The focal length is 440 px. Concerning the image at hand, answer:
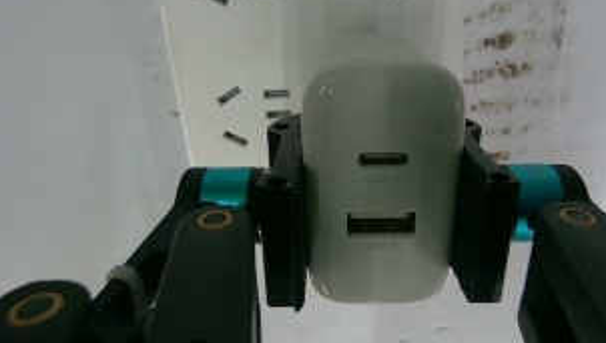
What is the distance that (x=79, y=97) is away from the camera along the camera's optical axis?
0.161 metres

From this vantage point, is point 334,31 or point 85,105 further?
point 85,105

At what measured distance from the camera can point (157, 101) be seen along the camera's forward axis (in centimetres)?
16.1

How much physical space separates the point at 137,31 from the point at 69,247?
9.7cm

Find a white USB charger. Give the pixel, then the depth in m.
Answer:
(382, 185), 0.093 m

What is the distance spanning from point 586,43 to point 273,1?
0.369ft

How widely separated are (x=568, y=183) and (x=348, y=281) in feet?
0.170

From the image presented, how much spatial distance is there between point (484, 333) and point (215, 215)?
0.171 meters

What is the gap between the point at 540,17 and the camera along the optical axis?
144 mm

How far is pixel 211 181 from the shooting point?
91 millimetres

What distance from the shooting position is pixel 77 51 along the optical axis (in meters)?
0.155

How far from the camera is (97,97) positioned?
6.34 inches

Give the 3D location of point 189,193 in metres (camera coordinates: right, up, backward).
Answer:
(-0.023, -0.004, -0.090)

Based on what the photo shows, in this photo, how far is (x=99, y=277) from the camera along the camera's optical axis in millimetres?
193

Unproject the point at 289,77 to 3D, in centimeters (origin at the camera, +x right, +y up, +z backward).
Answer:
(-0.4, 2.8, -12.6)

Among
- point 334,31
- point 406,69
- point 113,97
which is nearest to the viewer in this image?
point 406,69

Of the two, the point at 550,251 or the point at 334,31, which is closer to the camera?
the point at 550,251

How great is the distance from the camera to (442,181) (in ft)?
0.301
